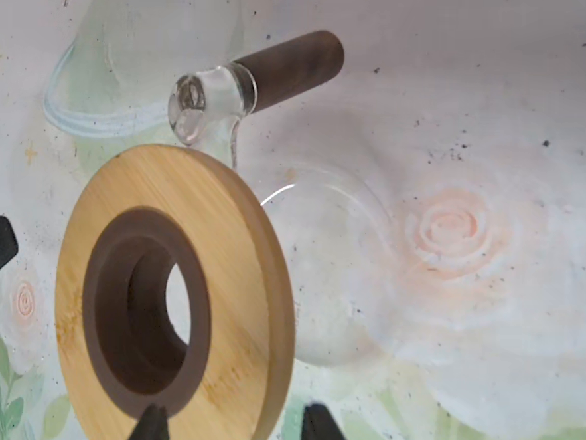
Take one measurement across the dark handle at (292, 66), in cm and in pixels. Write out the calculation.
Physical size ≈ 2.0 cm
Edge pixels: (283, 42), (302, 91)
Size in pixels = √((302 − 283)² + (91 − 42)²) = 53 px
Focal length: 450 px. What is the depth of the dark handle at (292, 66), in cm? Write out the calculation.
Distance = focal length × physical size ÷ size in pixels = 450 × 2.0 ÷ 53 = 17.0 cm
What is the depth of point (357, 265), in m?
0.224
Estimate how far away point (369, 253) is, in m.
0.220
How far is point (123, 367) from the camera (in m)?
0.148
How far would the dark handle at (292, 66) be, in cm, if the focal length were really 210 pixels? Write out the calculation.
Distance = focal length × physical size ÷ size in pixels = 210 × 2.0 ÷ 53 = 7.9 cm
